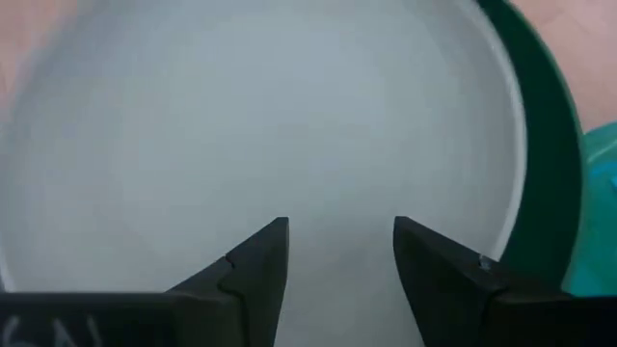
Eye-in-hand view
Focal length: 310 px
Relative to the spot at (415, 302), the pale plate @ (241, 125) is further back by 92 mm.
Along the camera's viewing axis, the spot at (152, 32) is 182 mm out.
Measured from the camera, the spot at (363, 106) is 176 mm away.
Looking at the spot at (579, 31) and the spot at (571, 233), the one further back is the spot at (579, 31).
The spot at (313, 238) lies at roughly 153 mm from the camera.
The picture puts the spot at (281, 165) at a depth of 171 mm.
